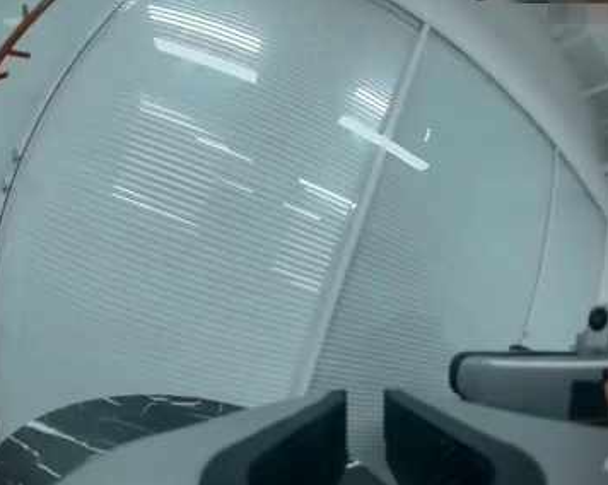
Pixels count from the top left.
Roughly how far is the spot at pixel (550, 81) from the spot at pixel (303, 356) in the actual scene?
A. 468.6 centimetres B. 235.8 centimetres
B
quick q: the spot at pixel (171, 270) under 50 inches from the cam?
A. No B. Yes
B
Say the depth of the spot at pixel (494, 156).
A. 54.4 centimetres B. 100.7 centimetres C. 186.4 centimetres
B
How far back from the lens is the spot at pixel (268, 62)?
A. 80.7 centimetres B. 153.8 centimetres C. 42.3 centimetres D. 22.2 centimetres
A
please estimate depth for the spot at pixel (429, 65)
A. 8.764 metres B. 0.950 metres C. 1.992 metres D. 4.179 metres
B
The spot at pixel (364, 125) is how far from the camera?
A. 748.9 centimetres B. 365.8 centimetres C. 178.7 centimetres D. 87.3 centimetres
D
